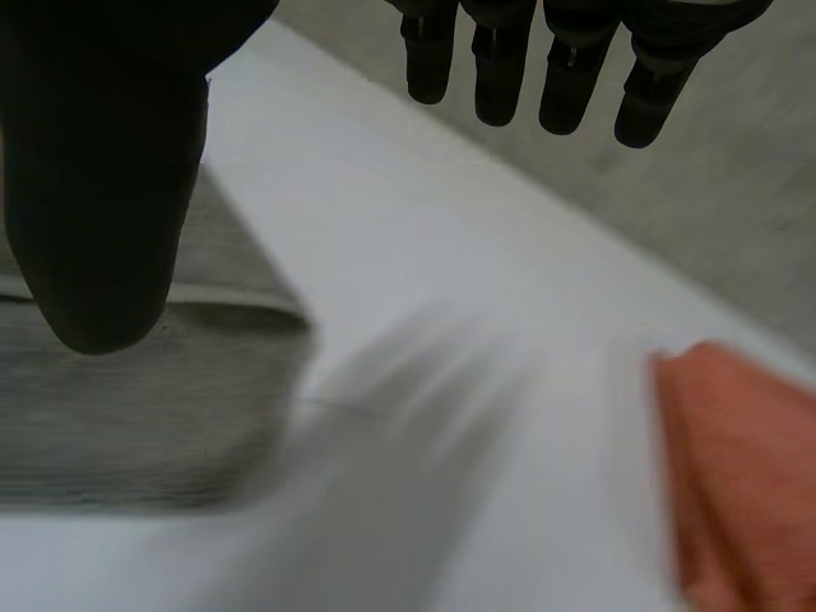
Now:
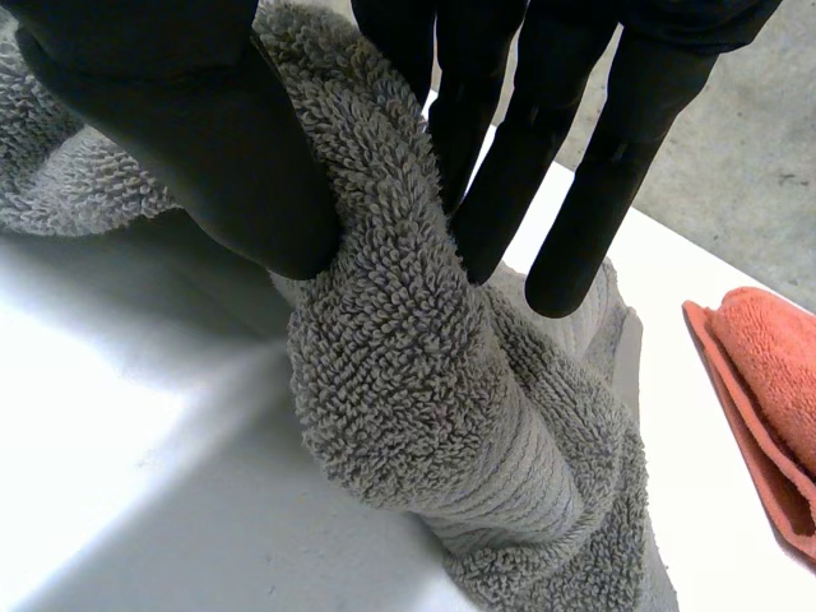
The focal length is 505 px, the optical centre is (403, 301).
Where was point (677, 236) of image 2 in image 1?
[677, 277]
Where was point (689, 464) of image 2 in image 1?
[604, 513]
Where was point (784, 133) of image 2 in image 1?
[783, 182]
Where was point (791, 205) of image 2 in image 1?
[790, 253]
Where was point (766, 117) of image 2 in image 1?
[765, 166]
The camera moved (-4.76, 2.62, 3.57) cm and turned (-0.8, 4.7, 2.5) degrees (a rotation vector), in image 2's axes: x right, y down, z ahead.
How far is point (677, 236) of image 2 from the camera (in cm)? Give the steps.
Match in image 1: (677, 277)
Lens distortion: small
Corrected for the turn = (677, 277) rotated by (0.8, -4.7, -2.5) degrees = (624, 260)
Disparity in x = 624 - 677 = -53 px
Pixels from centre = 624 - 403 = 221 px
Depth = (focal length × move right - pixels from centre × move ahead) / disparity = (505 × (-4.76) - 221 × 3.57) / (-53) = (-2403.8 - 788.97) / (-53) = -3192.77 / (-53) = 60.2 cm
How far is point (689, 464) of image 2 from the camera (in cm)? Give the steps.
Match in image 1: (604, 513)
Lens distortion: small
Corrected for the turn = (604, 513) rotated by (0.8, -4.7, -2.5) degrees = (565, 491)
Disparity in x = 565 - 689 = -124 px
Pixels from centre = 565 - 403 = 162 px
Depth = (focal length × move right - pixels from centre × move ahead) / disparity = (505 × (-4.76) - 162 × 3.57) / (-124) = (-2403.8 - 578.34) / (-124) = -2982.14 / (-124) = 24.0 cm
